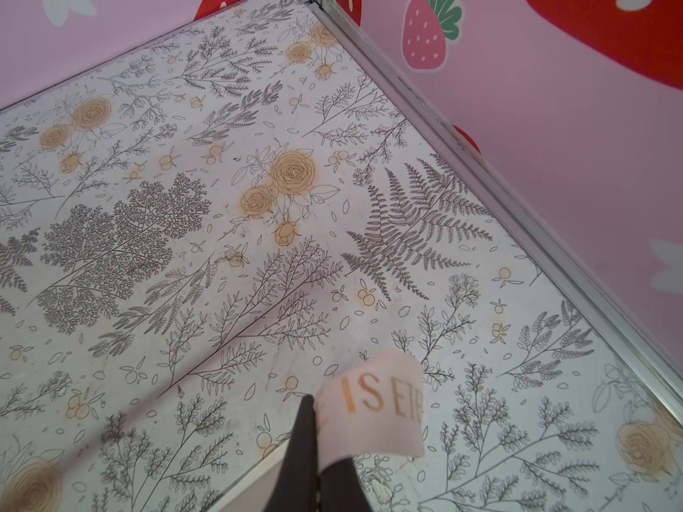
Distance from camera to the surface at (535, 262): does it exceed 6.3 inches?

yes

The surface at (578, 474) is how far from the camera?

roughly 8 inches

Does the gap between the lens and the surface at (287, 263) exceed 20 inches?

no

